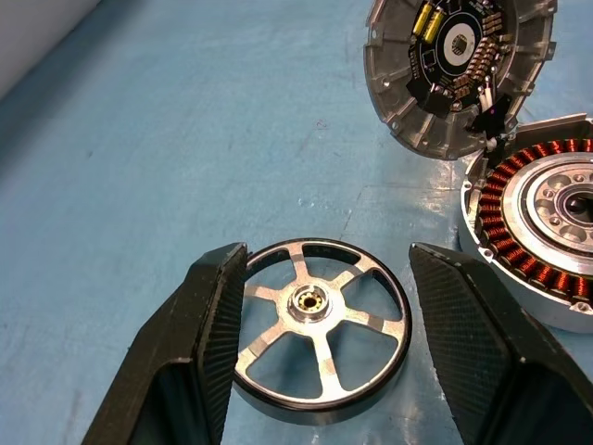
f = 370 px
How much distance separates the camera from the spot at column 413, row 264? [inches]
~4.8 inches
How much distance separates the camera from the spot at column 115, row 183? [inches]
~10.9 inches
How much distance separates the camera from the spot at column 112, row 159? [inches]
~11.6 inches
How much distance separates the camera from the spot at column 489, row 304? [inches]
~2.7 inches
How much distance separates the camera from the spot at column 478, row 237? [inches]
~6.1 inches
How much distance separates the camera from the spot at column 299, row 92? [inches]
~10.8 inches
